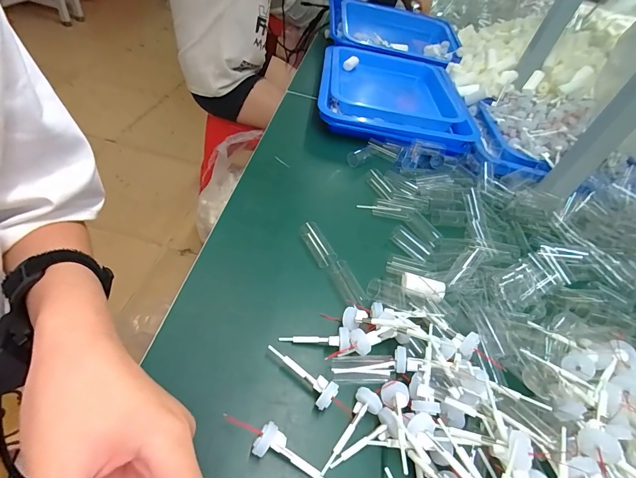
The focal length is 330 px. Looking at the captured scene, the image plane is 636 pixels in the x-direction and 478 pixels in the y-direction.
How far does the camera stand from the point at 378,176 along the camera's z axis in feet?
1.496

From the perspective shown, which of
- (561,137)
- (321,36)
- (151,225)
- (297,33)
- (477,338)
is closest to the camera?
(477,338)

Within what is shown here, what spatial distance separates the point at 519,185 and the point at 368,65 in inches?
16.52

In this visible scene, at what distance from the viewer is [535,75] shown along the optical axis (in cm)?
65.5

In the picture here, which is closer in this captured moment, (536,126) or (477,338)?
(477,338)

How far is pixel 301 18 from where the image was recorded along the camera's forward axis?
1.564 meters

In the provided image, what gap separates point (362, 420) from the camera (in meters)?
0.247

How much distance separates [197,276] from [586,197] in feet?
1.792

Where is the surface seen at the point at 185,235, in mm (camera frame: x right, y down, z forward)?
(-504, -13, 1244)

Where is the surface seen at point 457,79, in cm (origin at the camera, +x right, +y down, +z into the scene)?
(29.1, -33.2, 68.2)

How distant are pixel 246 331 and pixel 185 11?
0.984 m

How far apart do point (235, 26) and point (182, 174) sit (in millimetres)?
717

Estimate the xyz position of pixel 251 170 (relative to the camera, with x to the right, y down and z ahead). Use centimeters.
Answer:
(-8.7, -8.9, 42.9)

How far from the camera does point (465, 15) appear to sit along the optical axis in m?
1.328

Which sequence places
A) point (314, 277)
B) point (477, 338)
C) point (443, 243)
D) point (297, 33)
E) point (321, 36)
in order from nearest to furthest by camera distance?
point (477, 338), point (314, 277), point (443, 243), point (321, 36), point (297, 33)

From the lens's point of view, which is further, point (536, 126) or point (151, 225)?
point (151, 225)

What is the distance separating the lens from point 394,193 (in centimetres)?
43.0

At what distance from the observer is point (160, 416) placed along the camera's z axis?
0.529 ft

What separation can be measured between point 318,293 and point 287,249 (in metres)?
0.064

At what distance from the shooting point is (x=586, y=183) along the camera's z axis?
0.497 metres

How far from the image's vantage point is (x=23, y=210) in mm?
263

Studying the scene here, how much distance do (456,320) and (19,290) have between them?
0.345 metres

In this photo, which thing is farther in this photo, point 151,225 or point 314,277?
point 151,225
